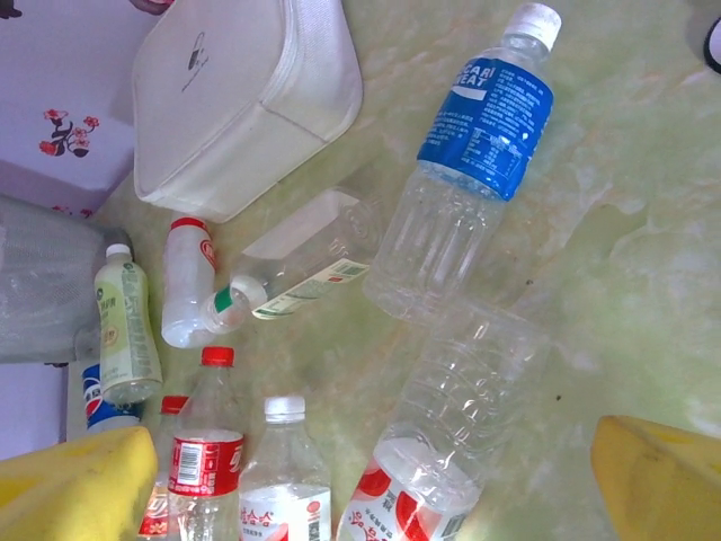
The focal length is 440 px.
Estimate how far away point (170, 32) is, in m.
0.479
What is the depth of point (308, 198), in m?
0.427
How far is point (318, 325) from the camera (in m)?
0.391
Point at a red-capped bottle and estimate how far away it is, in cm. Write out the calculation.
Location: (208, 434)
Opposite edges: (173, 442), (241, 445)
Apparent size = sqrt((241 - 173)^2 + (445 - 442)^2) = 68 px
Real size: about 5.8 cm
Depth = focal length * real size / apparent size = 440 * 5.8 / 68 = 37.5 cm
